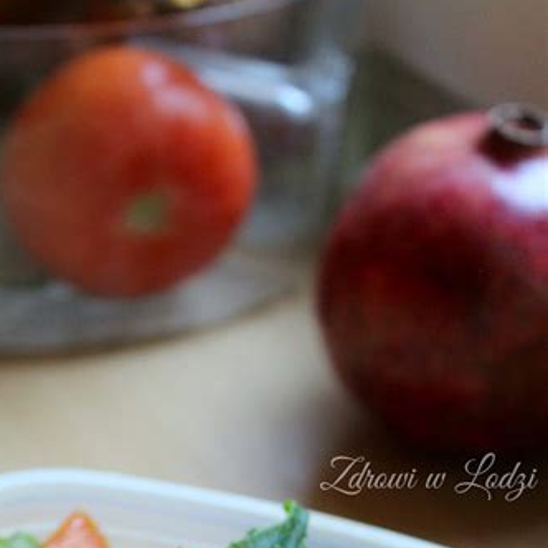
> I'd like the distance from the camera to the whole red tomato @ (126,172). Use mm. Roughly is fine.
601 millimetres
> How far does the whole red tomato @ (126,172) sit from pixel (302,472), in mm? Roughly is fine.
92 millimetres
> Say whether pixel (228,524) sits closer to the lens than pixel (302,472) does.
Yes
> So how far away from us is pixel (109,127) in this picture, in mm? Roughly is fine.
597 millimetres
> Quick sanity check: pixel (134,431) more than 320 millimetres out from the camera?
Yes
